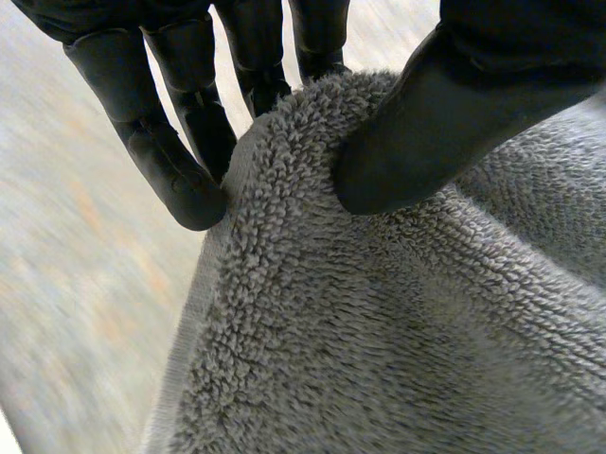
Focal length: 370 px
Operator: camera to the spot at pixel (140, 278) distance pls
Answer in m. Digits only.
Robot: 0.563
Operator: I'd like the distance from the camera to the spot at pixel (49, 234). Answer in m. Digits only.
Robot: 0.549
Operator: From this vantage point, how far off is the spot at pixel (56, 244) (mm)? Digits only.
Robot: 549
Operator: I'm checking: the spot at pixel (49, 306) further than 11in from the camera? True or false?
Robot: True
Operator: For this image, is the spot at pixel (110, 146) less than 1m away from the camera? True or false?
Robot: True
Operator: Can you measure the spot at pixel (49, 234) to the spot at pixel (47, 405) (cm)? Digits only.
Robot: 24.8
